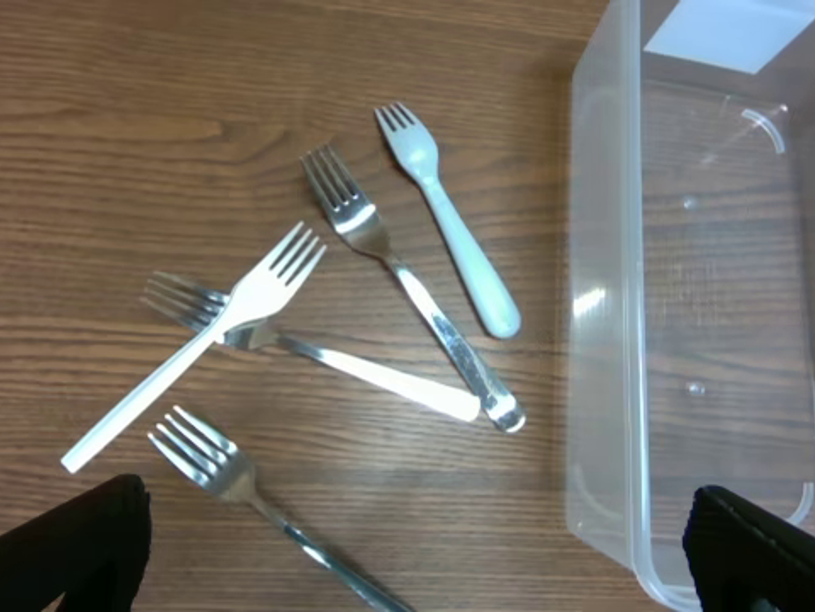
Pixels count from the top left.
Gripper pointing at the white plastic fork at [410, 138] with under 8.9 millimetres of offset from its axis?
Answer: No
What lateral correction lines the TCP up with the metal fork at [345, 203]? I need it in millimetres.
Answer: Roughly 43 millimetres to the left.
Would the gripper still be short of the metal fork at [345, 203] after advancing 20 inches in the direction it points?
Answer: No
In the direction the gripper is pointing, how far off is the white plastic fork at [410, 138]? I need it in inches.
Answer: Approx. 10.5 inches.
